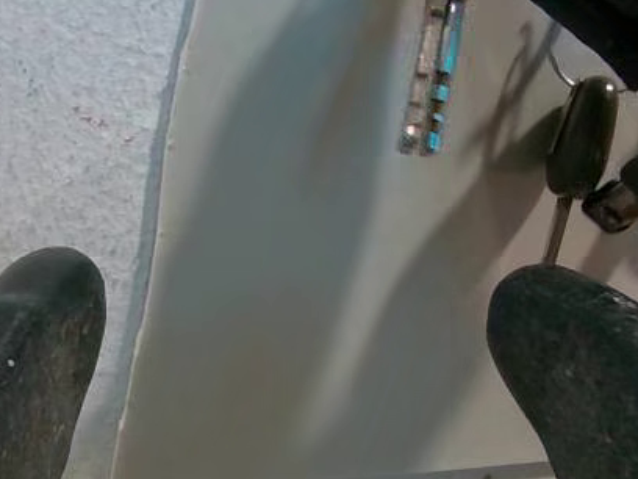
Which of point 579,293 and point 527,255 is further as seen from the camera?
point 527,255

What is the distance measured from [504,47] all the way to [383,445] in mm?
134

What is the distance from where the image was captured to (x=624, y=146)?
215 millimetres

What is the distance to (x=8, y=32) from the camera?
13.0 cm

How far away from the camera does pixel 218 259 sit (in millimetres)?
168

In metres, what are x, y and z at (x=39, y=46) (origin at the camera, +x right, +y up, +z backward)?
(-0.061, 0.042, -0.133)

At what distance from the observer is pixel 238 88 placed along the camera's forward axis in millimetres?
154

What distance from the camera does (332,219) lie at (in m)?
0.178

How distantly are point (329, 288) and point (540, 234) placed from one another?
7.5 cm

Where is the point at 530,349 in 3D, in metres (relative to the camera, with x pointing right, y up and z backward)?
(0.030, -0.016, -0.095)

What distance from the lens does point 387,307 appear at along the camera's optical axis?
19.9 centimetres

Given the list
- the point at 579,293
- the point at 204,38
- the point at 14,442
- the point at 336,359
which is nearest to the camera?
the point at 14,442

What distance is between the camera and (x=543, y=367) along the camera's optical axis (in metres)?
0.092

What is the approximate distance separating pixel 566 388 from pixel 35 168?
0.118 m

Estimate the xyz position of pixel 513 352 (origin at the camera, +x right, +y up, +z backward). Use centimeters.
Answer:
(2.9, -1.7, -9.9)

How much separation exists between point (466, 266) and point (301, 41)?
9.1 centimetres

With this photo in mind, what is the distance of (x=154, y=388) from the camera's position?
176mm

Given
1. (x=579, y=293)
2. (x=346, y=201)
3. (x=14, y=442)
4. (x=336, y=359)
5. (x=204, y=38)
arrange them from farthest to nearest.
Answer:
(x=336, y=359)
(x=346, y=201)
(x=204, y=38)
(x=579, y=293)
(x=14, y=442)

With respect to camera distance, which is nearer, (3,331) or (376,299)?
(3,331)

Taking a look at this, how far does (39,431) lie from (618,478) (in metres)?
0.066

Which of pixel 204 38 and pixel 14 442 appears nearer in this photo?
pixel 14 442

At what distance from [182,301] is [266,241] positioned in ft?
0.090

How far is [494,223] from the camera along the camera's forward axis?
0.669 feet
